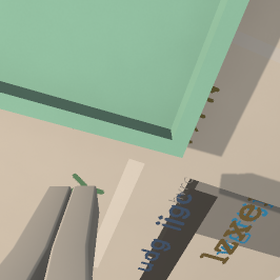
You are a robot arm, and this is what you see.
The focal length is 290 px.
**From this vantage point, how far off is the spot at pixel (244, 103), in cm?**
14 centimetres

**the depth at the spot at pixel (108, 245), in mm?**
192 millimetres

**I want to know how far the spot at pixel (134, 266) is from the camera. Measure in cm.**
20 centimetres

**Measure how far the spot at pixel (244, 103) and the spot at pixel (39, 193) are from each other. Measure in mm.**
124 millimetres

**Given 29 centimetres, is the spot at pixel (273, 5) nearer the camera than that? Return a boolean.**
True

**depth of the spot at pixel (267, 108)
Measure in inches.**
6 inches

